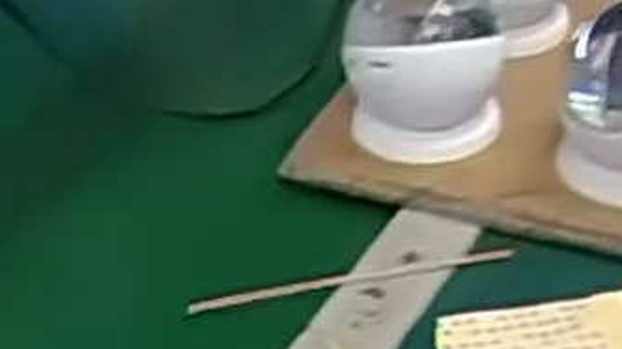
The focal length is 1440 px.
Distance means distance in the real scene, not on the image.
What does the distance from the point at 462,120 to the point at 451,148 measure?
15 mm

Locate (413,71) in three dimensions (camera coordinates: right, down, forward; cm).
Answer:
(4.9, -4.9, 68.6)

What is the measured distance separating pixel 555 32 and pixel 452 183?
0.490 ft

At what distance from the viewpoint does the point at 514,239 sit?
666mm

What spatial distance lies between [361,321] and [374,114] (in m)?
0.12

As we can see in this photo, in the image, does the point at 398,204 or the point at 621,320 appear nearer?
the point at 621,320

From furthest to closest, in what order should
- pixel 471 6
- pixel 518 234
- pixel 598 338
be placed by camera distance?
pixel 471 6 > pixel 518 234 > pixel 598 338

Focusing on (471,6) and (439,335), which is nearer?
(439,335)

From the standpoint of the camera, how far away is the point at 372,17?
0.70 meters

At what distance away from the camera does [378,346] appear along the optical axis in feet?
2.00

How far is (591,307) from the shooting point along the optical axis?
622 millimetres

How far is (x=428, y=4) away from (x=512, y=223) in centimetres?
12.1

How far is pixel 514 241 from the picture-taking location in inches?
26.17

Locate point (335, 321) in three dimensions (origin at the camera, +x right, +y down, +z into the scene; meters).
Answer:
(0.011, 0.064, 0.620)

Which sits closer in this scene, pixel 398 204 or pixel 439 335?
pixel 439 335

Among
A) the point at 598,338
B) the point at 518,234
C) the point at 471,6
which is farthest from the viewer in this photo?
the point at 471,6

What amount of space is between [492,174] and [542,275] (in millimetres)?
72

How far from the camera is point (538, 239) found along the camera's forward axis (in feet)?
2.18

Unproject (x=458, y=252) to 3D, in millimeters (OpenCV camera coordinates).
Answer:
(69, 36, 665)

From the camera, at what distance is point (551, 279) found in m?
0.64

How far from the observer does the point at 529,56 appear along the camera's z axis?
791 mm

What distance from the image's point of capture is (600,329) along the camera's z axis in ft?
1.99

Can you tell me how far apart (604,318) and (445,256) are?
8.3 centimetres
